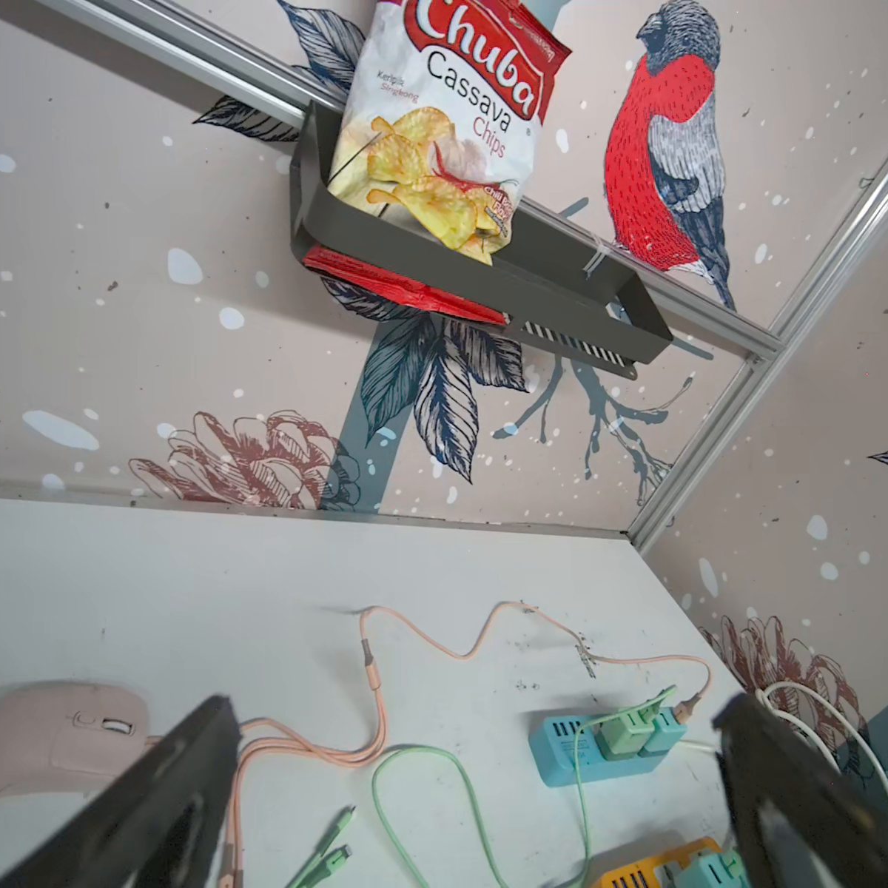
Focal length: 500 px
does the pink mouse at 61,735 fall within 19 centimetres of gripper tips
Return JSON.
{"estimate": false}
